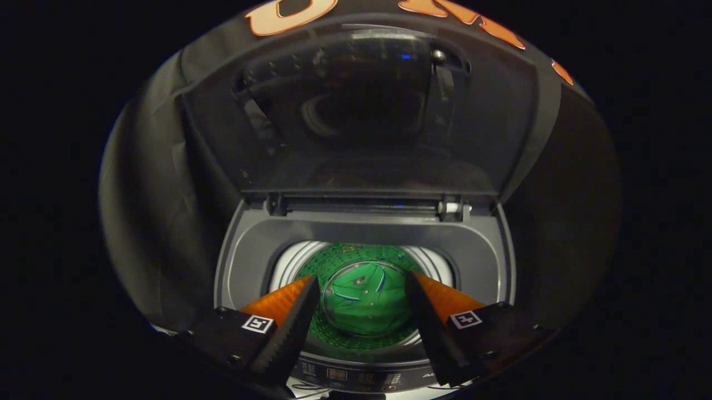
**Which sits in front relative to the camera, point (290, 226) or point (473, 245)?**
point (473, 245)

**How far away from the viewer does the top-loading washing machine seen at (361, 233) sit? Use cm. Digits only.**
23.9

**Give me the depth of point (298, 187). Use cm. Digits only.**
23.4

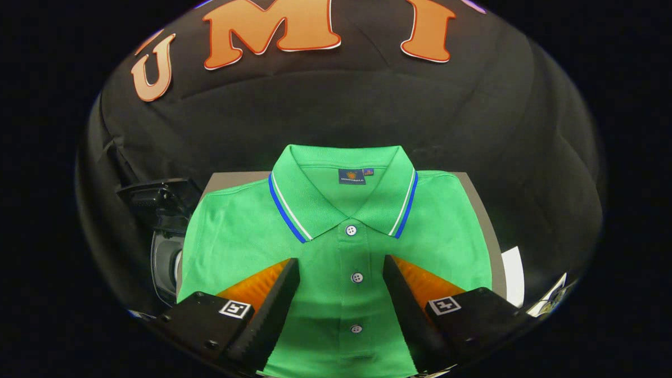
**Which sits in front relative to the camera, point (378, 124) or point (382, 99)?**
point (382, 99)

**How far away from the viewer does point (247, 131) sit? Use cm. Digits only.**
49.6

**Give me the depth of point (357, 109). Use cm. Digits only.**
45.4

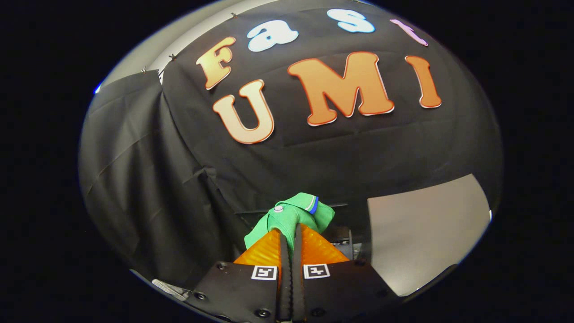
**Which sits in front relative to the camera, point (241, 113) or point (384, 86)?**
point (384, 86)

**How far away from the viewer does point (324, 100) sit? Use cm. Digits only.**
47.1

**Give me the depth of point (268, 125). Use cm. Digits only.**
58.5

